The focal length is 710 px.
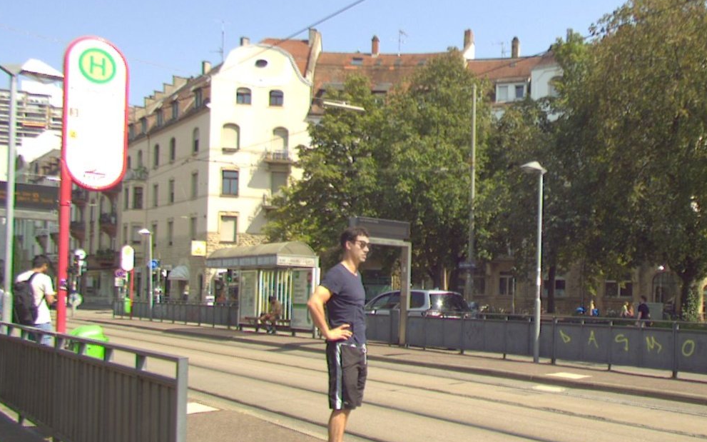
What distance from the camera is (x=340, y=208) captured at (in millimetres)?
40107

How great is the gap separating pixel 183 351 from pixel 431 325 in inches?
373

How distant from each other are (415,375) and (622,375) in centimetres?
435

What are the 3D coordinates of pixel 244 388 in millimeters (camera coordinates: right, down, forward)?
(-2004, 3061, 13661)

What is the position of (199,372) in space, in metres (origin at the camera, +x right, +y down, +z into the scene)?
(-3.50, 3.42, 17.09)

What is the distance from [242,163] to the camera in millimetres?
57203

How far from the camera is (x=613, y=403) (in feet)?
34.6

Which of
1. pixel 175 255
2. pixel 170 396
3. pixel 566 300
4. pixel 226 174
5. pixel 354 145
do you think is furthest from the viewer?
pixel 175 255

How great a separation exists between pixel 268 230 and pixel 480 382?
4155cm

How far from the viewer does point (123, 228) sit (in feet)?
228

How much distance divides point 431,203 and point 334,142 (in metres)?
7.67

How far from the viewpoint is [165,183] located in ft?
212

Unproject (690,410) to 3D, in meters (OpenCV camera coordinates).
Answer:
(4.80, 2.63, 9.44)

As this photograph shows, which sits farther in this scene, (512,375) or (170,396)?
(512,375)

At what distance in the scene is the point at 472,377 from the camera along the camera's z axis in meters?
14.2

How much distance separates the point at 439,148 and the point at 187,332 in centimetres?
1594

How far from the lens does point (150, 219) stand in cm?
6697

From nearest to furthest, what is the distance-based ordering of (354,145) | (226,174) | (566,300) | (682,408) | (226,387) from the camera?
(682,408), (226,387), (354,145), (566,300), (226,174)

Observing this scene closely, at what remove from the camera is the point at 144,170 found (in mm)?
69228

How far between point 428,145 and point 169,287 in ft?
102

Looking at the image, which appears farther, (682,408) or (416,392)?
(416,392)

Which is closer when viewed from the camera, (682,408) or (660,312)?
(682,408)

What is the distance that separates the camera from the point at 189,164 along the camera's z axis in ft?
199
